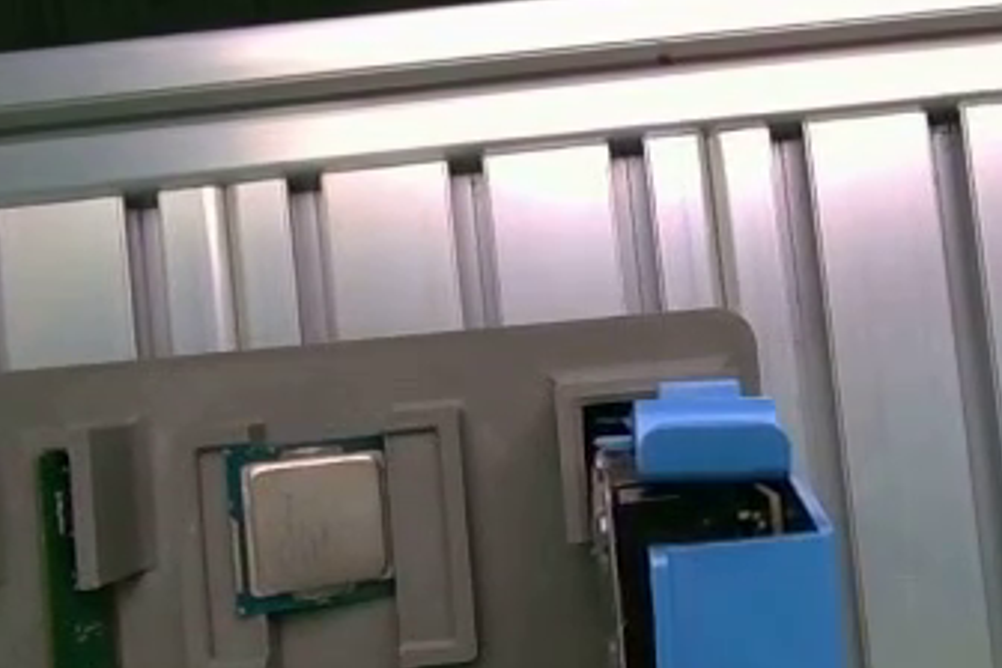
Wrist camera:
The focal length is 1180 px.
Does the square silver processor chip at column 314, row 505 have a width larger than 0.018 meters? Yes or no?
yes
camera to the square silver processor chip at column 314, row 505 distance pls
0.267 meters
